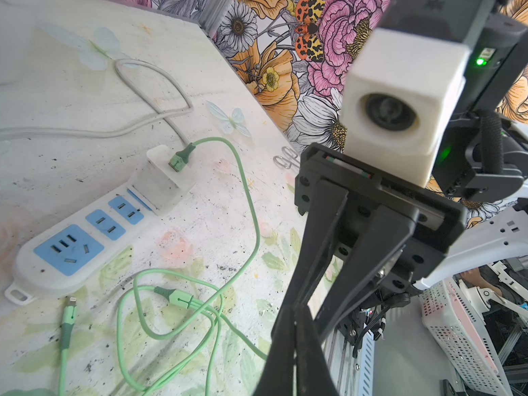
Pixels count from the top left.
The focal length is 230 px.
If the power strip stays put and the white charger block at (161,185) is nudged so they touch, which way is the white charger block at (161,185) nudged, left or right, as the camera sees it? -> left
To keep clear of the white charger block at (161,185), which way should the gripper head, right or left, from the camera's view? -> right
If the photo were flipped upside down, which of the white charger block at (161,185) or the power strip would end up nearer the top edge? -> the power strip
